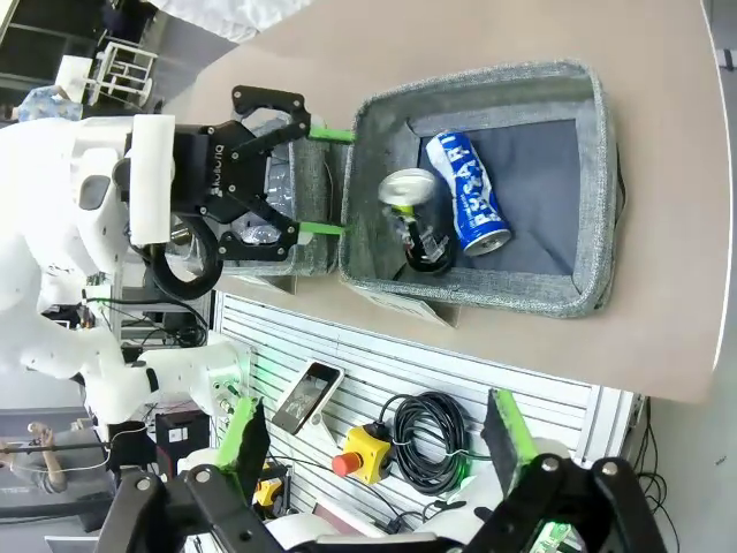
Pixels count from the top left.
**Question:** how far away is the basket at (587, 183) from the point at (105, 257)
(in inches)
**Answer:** Somewhere around 16.9 in.

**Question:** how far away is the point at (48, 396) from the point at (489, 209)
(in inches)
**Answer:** Somewhere around 236.9 in.

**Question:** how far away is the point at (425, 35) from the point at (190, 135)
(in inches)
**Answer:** Somewhere around 15.7 in.

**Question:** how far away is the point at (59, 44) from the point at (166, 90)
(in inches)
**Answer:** Somewhere around 70.0 in.

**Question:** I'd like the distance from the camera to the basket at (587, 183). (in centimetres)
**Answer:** Maybe 35.8 cm.

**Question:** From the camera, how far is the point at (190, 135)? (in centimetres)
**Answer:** About 26.6 cm from the camera.

